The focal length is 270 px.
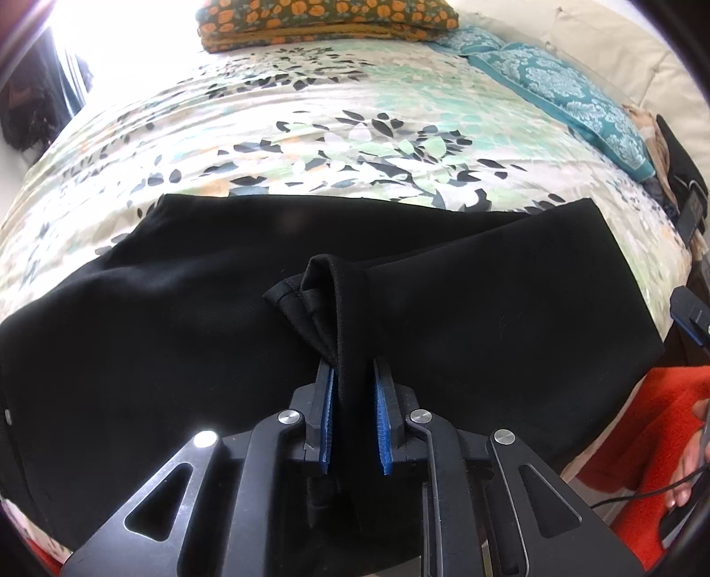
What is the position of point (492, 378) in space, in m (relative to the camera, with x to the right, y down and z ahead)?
(0.073, 0.044, 0.124)

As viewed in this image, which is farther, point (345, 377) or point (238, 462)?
point (345, 377)

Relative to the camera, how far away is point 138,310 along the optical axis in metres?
0.123

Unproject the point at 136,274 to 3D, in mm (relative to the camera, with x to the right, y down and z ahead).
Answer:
(-136, -12, 133)

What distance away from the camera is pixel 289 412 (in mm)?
78

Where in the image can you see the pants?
(329,284)

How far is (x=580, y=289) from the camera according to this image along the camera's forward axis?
14.5 cm

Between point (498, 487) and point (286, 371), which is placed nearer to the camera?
point (498, 487)

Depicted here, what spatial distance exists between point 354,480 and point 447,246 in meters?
0.134

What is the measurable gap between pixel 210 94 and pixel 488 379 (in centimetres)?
55.6

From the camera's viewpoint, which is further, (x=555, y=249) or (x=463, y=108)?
(x=463, y=108)

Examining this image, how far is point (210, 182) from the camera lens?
0.692 ft

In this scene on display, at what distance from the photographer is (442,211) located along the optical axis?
173 millimetres

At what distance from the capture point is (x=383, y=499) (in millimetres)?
93

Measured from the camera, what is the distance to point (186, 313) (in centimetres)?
12.8

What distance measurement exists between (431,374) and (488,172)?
237 millimetres

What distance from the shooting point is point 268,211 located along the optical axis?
157 millimetres

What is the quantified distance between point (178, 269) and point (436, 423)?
15.3 centimetres
